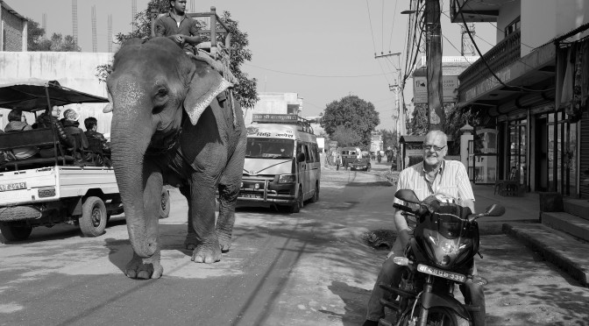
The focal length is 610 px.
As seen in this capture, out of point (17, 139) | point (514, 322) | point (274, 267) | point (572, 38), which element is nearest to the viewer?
point (514, 322)

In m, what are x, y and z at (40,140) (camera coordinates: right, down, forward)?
(-4.36, -0.38, 10.52)

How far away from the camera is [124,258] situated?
28.3 ft

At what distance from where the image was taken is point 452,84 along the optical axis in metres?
26.8

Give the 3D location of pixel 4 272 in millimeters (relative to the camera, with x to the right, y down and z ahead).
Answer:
(-3570, 1345, 7539)

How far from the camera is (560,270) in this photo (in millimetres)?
8266

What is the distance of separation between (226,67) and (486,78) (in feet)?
42.5

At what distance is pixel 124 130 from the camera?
20.0 ft

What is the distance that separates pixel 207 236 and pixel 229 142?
1425mm

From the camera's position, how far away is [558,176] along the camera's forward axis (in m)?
17.9

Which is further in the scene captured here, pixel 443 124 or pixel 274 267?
pixel 443 124

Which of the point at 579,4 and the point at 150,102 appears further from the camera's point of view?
the point at 579,4

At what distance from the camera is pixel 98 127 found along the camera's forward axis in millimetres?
34156

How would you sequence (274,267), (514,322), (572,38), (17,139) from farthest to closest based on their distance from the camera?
(572,38), (17,139), (274,267), (514,322)

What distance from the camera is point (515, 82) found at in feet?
58.3

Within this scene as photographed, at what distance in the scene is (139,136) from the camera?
6.19 m

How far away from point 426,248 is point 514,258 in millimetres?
5764

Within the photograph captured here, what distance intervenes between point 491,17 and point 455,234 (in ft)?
78.8

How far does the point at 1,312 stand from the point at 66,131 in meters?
6.30

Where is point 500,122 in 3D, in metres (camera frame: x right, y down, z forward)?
(8.67, -1.72, 25.80)

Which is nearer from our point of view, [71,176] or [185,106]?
[185,106]

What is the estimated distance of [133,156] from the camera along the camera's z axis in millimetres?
6125

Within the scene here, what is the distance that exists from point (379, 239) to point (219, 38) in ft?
37.4
